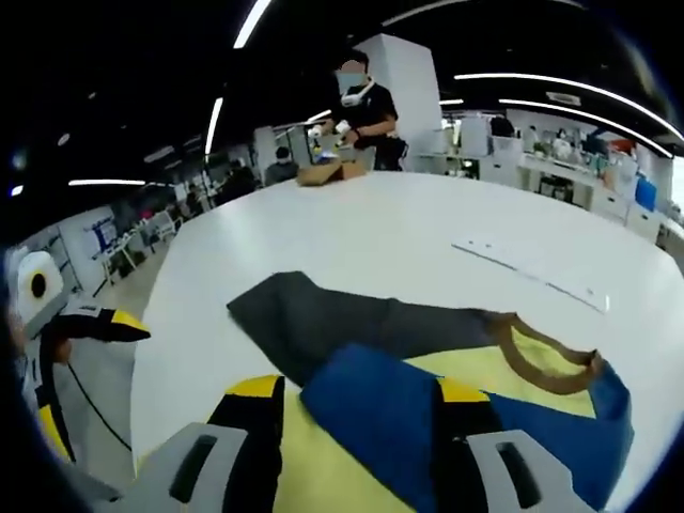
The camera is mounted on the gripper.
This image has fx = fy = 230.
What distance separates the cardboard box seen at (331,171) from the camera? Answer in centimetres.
105.3 cm

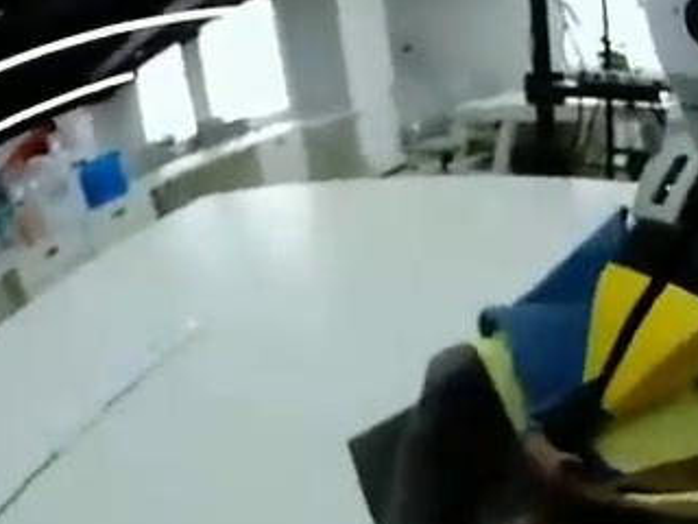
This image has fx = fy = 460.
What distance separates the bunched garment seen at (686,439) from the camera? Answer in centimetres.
11.0 cm

